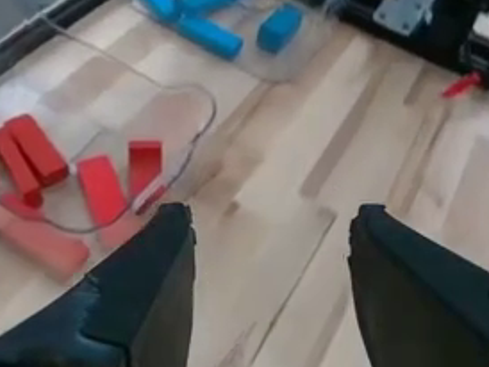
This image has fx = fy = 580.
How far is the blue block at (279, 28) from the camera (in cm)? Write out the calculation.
Real size ≈ 6.3 cm
Edge pixels: (264, 48), (295, 7)
Apparent size = √((295 − 264)² + (48 − 7)²) = 51 px
Depth = focal length × real size / apparent size = 580 × 6.3 / 51 = 71.6 cm
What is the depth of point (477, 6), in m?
0.639
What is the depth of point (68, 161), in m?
0.530
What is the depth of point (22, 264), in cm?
45.6
